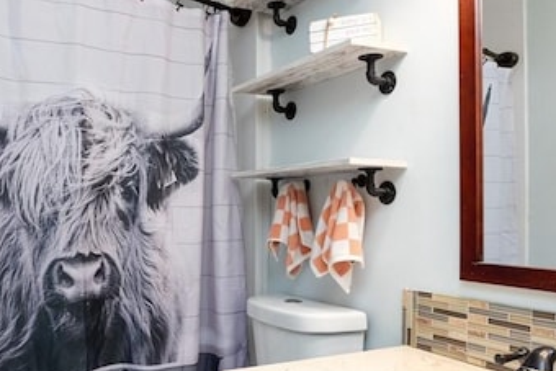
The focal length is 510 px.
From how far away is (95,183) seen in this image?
5.50 ft

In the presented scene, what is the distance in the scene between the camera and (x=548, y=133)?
115 cm

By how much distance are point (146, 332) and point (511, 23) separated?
142cm

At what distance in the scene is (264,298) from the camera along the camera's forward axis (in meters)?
1.77

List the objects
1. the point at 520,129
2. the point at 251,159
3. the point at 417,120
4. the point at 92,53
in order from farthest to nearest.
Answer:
the point at 251,159 > the point at 92,53 > the point at 417,120 > the point at 520,129

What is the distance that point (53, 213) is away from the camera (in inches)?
63.0

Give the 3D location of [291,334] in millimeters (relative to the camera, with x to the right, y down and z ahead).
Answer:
(36, 445, 1511)

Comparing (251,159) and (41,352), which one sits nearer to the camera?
(41,352)

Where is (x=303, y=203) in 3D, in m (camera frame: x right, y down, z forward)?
(0.08, 0.06, 1.73)

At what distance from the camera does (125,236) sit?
5.67 ft

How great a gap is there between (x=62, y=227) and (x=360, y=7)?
1.17m

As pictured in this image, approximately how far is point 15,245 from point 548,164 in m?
1.48

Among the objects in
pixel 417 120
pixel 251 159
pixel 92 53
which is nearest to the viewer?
pixel 417 120

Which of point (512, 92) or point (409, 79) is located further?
point (409, 79)

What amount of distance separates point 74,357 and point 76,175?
1.99 ft

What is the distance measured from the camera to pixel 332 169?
58.9 inches

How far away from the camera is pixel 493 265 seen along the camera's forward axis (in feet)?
3.98

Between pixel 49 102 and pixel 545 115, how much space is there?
4.57ft

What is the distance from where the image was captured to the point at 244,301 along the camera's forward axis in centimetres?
194

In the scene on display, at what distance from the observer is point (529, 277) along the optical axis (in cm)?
114

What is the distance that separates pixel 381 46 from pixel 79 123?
982mm

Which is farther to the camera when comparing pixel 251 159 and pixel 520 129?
pixel 251 159

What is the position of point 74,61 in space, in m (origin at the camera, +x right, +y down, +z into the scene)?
(-0.69, -0.41, 1.68)
